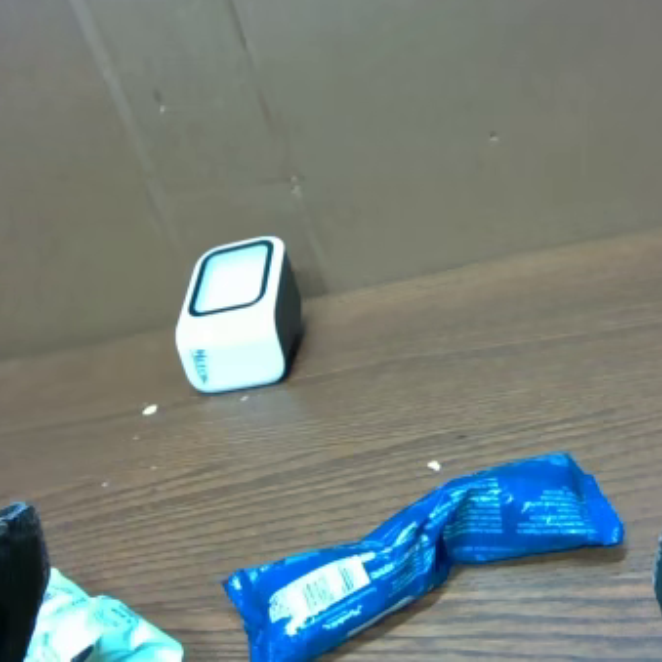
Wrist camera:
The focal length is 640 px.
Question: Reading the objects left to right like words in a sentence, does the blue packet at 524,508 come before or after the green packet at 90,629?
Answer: after

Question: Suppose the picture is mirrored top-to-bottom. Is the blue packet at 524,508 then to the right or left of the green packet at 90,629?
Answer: right

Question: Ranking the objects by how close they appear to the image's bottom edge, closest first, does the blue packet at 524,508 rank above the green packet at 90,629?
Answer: no

